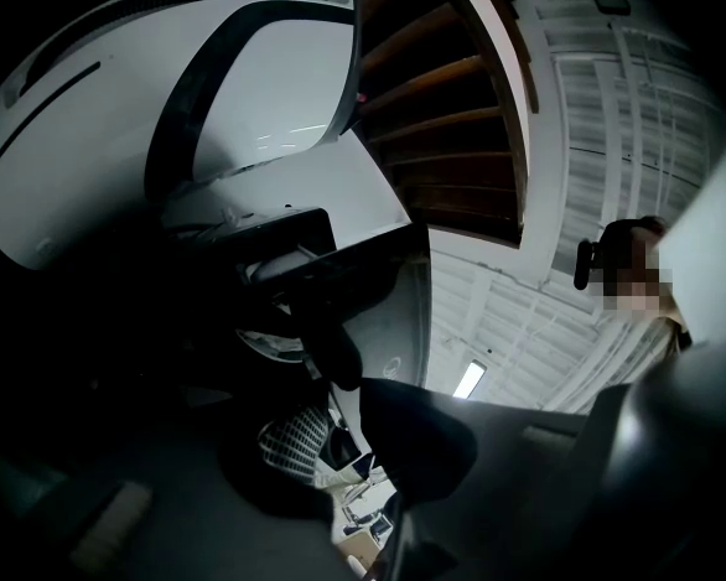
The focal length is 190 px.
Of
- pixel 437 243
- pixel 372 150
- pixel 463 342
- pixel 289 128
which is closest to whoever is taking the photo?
pixel 289 128

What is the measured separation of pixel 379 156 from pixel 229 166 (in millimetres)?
1686

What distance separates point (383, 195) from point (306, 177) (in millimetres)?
847

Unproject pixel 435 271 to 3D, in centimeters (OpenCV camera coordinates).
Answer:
(92.4, -23.6, 231.9)

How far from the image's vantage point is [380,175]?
5.675 ft

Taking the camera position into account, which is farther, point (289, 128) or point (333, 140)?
point (333, 140)

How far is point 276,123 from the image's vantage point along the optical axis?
0.254 m

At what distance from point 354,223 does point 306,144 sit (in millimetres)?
1552

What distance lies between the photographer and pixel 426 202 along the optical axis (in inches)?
68.37

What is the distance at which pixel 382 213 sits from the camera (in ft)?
6.531

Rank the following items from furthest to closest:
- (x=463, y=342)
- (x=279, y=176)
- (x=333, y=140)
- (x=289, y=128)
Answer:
(x=463, y=342) > (x=279, y=176) > (x=333, y=140) > (x=289, y=128)

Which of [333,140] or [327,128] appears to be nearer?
[327,128]

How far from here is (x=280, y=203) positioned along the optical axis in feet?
4.456

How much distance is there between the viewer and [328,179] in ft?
4.871

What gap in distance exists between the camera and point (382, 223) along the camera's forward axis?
6.751 ft

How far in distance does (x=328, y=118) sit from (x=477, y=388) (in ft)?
10.563

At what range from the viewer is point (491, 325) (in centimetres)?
191.0

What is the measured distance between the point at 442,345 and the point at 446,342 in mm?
157

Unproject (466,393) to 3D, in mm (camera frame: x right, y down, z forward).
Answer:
(1362, 1329, 2118)

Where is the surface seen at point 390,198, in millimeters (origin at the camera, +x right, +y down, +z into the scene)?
(316, -1011, 1945)

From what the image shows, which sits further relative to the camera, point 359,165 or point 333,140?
point 359,165

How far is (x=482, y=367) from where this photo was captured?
1.803 meters

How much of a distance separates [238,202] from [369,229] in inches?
51.92
